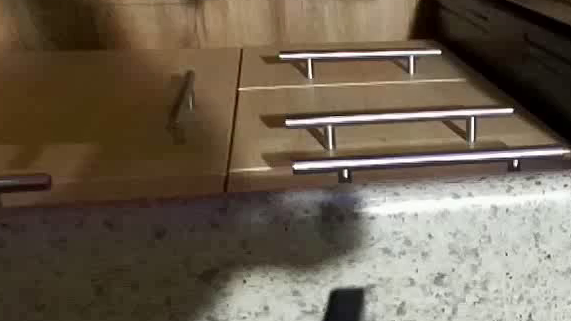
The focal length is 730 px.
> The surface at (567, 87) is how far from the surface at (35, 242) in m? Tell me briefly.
Around 0.460 m, point to point.
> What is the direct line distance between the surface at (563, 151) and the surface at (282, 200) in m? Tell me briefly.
Estimated: 0.231 m.
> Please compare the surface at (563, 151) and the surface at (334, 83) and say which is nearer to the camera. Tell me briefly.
It's the surface at (563, 151).
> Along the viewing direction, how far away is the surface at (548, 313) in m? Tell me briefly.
Its depth is about 0.480 m.
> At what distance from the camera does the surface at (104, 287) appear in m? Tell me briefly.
The surface at (104, 287) sits about 0.460 m away.
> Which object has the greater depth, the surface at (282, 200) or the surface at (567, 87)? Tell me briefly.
Probably the surface at (567, 87).
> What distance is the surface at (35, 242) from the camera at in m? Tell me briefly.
It's about 0.449 m away.
